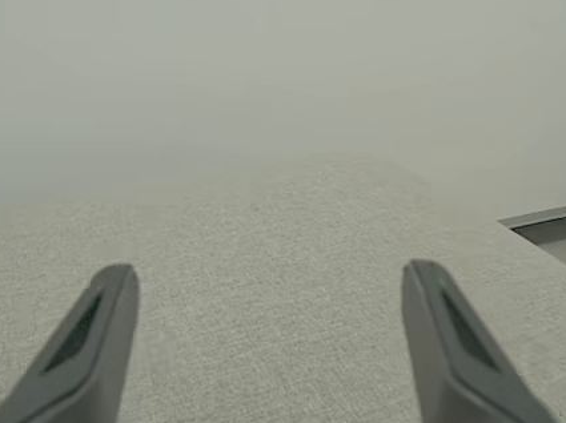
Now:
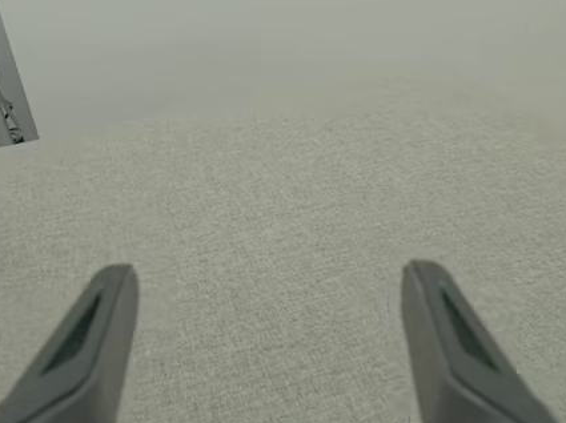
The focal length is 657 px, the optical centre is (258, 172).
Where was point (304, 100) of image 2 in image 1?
[234, 178]
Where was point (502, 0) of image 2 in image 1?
[428, 83]
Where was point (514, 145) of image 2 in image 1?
[422, 226]
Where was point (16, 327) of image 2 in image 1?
out of view
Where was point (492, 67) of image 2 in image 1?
[419, 144]
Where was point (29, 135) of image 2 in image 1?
out of view
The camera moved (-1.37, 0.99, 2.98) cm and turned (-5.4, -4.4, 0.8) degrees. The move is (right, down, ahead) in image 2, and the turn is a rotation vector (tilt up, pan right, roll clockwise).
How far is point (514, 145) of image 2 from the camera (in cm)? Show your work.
Match in image 1: (422, 226)
Lens distortion: small
Without the rotation = (422, 226) rotated by (5.4, 4.4, -0.8) degrees = (476, 162)
Parallax in x = 476 - 514 = -38 px
Pixels from centre = 476 - 258 = 218 px
Depth = (focal length · move right - pixels from centre · move ahead) / parallax = (657 · (-1.37) - 218 · 2.98) / (-38) = (-900.09 - 649.64) / (-38) = -1549.73 / (-38) = 40.8 cm
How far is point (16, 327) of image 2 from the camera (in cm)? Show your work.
Match in image 1: out of view, so can't triangulate
Depth ≈ 28.9 cm
